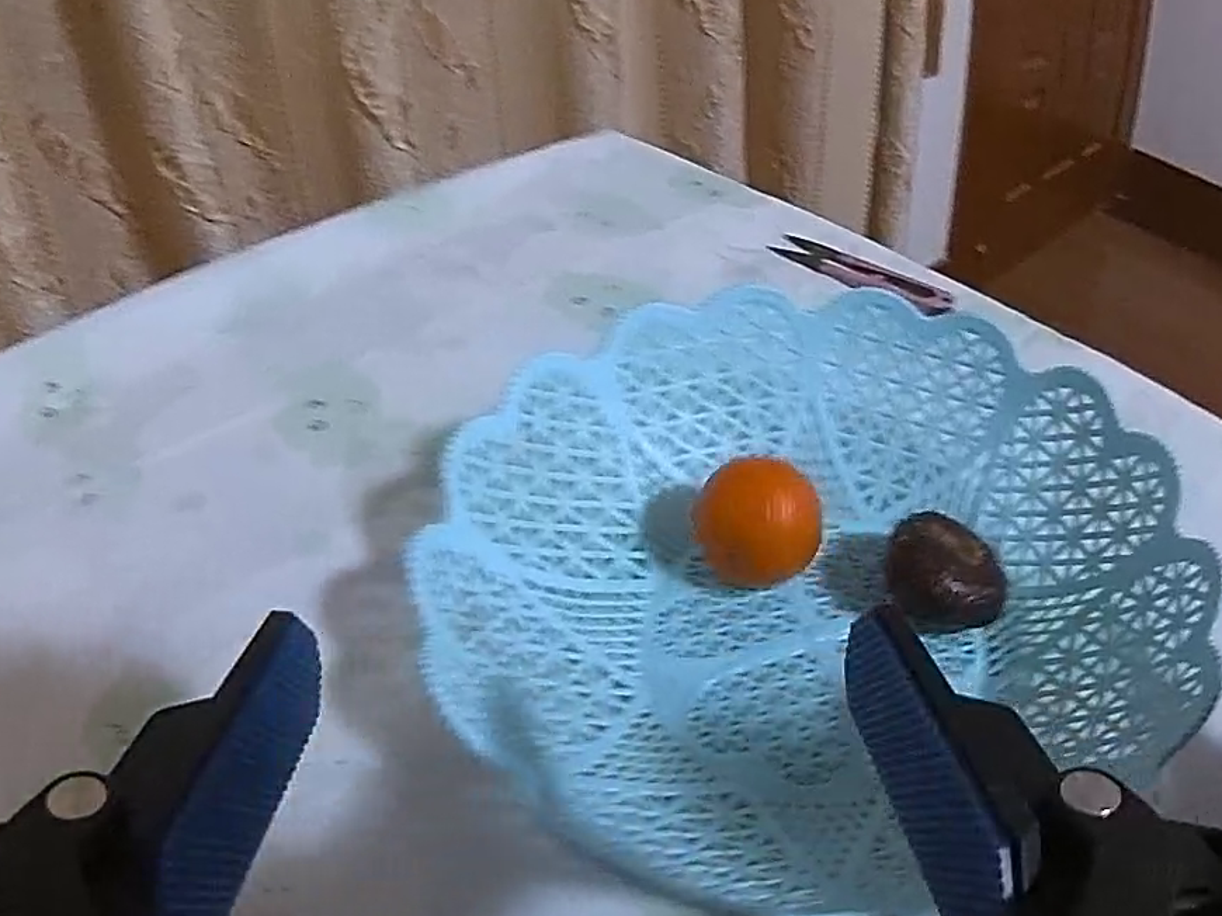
When the dark brown fruit at pixel (945, 578) is dragged toward the photo's centre, which side of it leads, right or left?
[1] right [2] left
[2] left
Which side of the dark brown fruit at pixel (945, 578) is the midpoint between the dark brown fruit at pixel (945, 578) and the large orange at pixel (759, 520), left or right?
[1] left [2] right
[1] left
